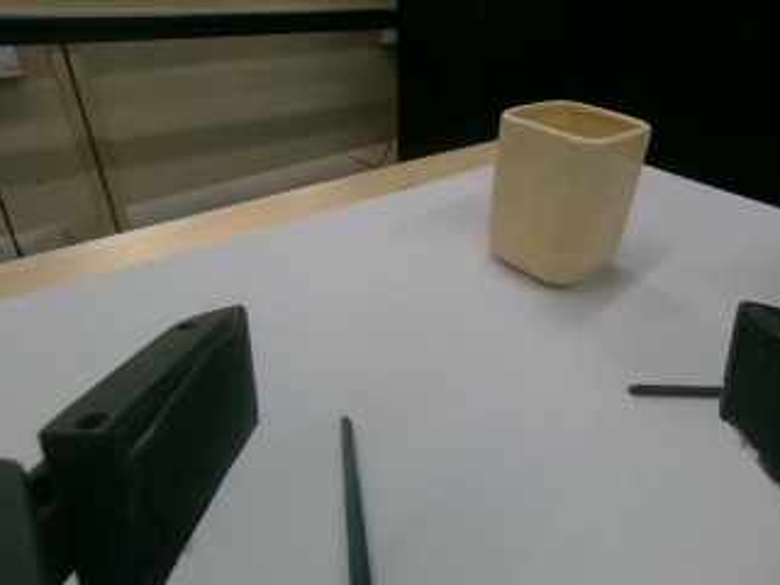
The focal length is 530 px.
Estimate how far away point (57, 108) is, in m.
1.16
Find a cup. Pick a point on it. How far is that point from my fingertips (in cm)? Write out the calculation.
Where the fingertips would meet: at (481, 327), depth ≈ 11.4 cm
Cup: at (571, 145), depth ≈ 32.3 cm
Ahead = object depth - fingertip depth = 32.3 - 11.4 = 20.9 cm
Right of the fingertips ≈ 7.3 cm
Down from the fingertips ≈ -9.8 cm
Total distance = √(ahead² + right² + down²) = √(20.9² + 7.3² + (-9.8)²) = 24.2 cm
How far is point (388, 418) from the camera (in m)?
0.27
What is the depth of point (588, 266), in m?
0.38
